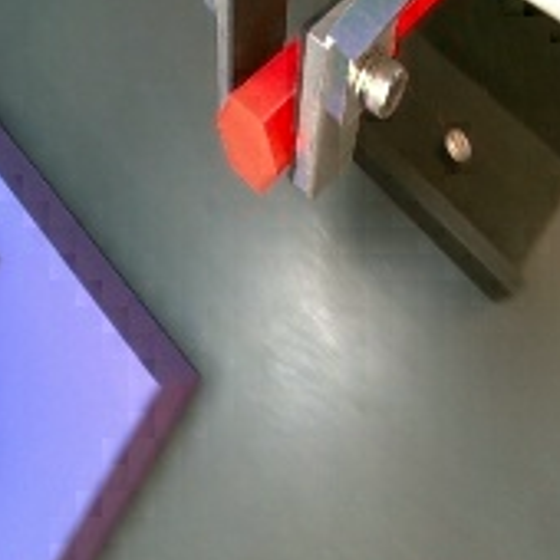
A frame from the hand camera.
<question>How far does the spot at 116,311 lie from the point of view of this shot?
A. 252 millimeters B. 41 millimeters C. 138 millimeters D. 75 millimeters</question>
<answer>A. 252 millimeters</answer>
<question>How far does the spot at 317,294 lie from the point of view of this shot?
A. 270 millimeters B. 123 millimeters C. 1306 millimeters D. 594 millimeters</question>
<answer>A. 270 millimeters</answer>
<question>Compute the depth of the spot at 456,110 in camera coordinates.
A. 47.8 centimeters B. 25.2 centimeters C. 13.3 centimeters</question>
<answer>B. 25.2 centimeters</answer>
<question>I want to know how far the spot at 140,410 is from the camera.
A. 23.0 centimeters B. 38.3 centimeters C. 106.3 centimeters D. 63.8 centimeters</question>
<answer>A. 23.0 centimeters</answer>
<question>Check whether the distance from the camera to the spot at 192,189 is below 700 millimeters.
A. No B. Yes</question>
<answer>B. Yes</answer>
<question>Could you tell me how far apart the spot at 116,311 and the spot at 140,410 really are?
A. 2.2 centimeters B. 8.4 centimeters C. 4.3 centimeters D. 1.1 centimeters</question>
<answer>C. 4.3 centimeters</answer>
